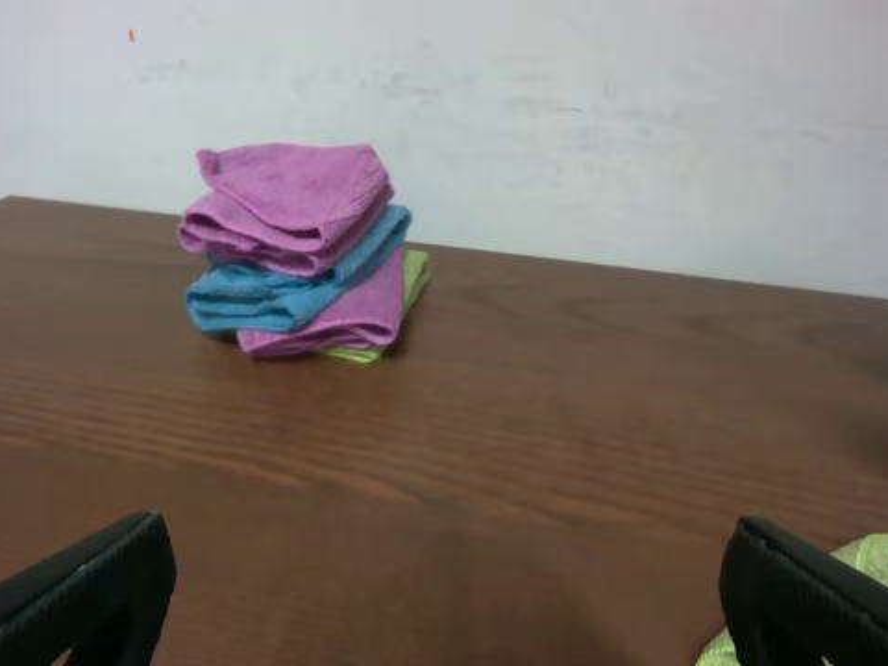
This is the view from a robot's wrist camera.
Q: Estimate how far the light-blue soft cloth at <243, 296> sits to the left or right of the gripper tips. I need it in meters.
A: Left: 0.134 m.
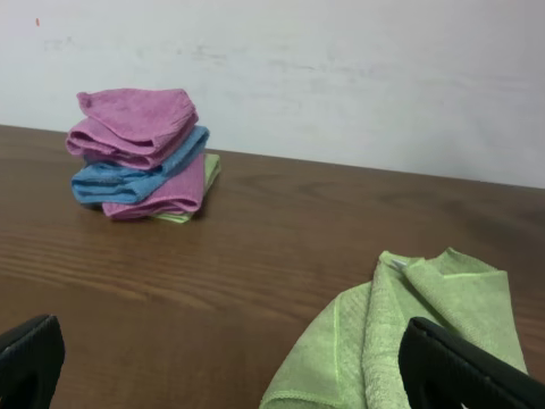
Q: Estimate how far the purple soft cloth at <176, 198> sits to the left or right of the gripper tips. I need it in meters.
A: Left: 0.057 m.
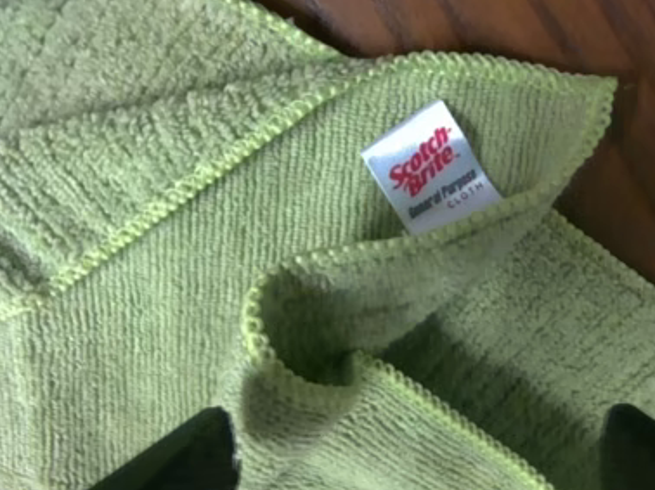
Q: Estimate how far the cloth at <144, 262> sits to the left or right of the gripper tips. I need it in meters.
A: Left: 0.065 m.
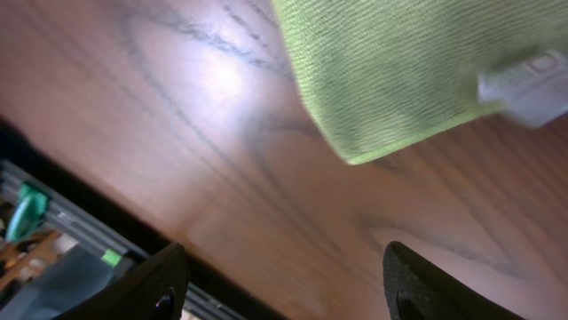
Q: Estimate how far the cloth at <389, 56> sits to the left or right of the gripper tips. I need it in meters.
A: Right: 0.048 m.
